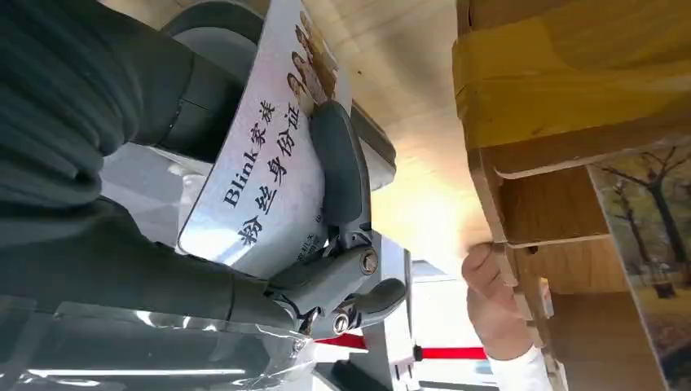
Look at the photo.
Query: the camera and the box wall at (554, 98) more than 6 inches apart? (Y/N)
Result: N.
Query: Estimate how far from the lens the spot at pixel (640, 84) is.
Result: 3.3 inches.
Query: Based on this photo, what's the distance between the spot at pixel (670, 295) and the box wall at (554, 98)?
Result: 2.1 inches.
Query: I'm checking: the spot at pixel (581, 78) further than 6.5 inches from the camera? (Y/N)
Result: N.
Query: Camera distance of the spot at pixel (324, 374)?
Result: 46.1 inches.
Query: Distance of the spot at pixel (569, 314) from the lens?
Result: 7.6 inches.
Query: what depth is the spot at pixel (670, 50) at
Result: 3.4 inches.
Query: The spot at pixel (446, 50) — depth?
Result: 5.8 inches.
